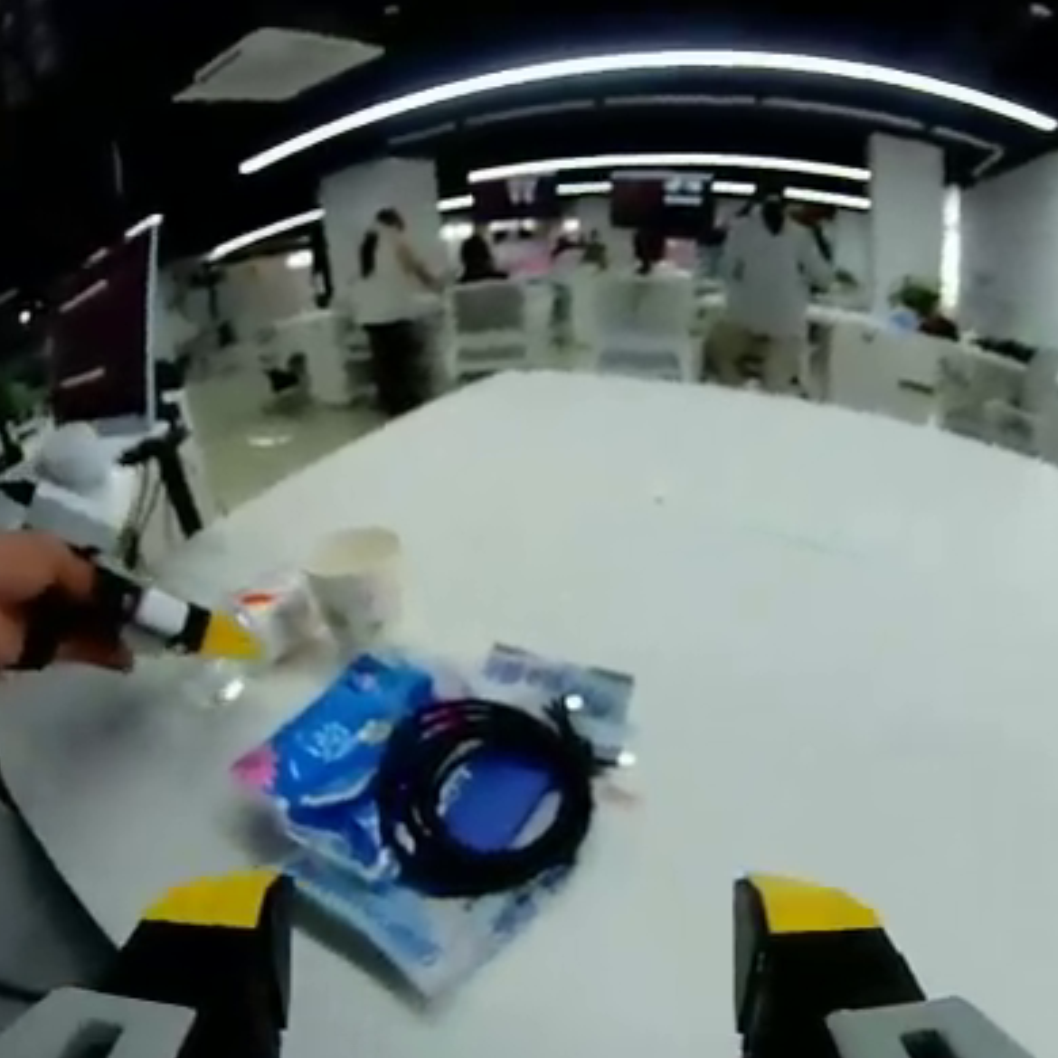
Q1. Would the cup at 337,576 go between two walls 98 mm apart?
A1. yes

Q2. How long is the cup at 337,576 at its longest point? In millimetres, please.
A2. The object referred to as the cup at 337,576 is roughly 85 mm long.

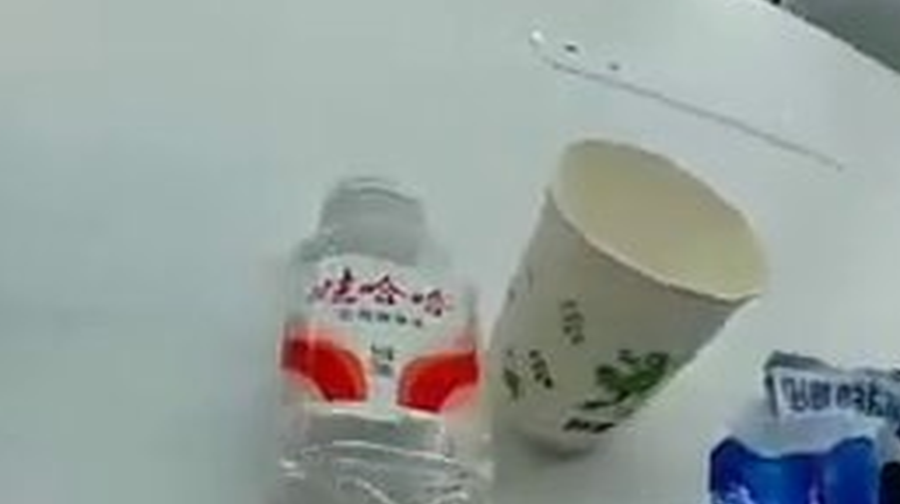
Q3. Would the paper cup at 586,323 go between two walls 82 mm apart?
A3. yes

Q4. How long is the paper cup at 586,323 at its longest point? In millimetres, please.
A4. The object referred to as the paper cup at 586,323 is roughly 95 mm long.

